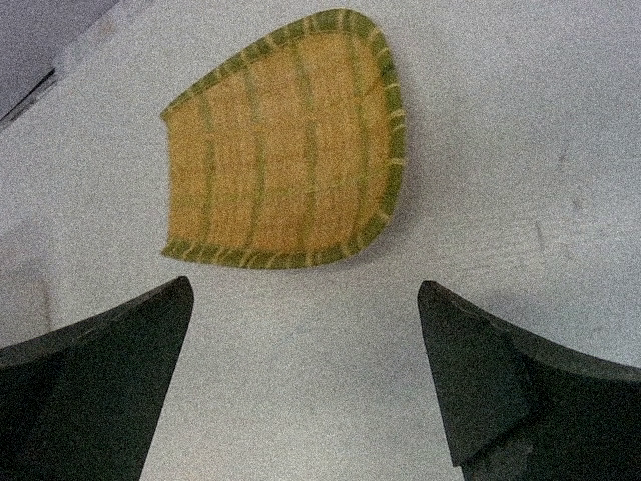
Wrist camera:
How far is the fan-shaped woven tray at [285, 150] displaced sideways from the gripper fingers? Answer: 0.021 meters to the left, approximately.
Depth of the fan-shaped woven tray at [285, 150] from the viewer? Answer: It's about 0.291 meters away.
